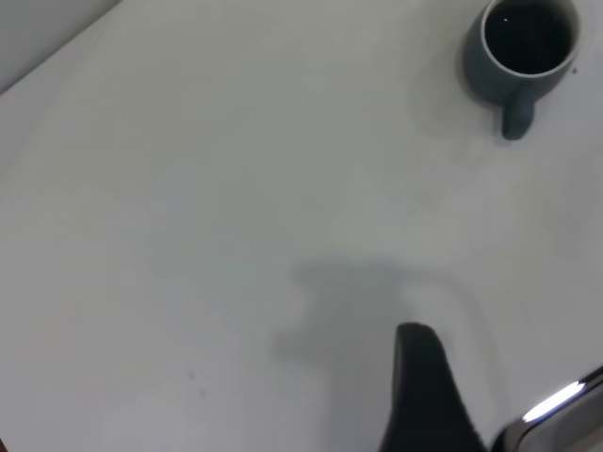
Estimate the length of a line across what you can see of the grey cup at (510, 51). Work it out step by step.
Physical size ≈ 8.8 cm
Opposite edges: (472, 26), (557, 82)
Apparent size = √((557 − 472)² + (82 − 26)²) = 102 px
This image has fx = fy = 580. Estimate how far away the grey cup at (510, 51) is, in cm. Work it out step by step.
Distance = focal length × physical size / apparent size = 580 × 8.8 / 102 = 50.0 cm
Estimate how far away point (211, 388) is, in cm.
59.6
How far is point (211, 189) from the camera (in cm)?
60.4
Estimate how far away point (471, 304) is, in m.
0.565
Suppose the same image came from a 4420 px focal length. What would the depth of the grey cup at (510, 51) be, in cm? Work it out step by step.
Distance = focal length × physical size / apparent size = 4420 × 8.8 / 102 = 381.3 cm
